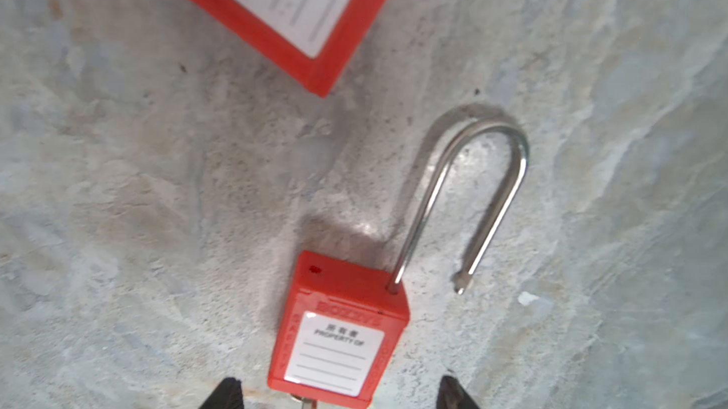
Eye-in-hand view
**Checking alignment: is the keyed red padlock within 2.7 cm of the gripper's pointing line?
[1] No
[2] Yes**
2

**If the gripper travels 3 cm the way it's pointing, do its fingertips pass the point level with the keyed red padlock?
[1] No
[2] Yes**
2

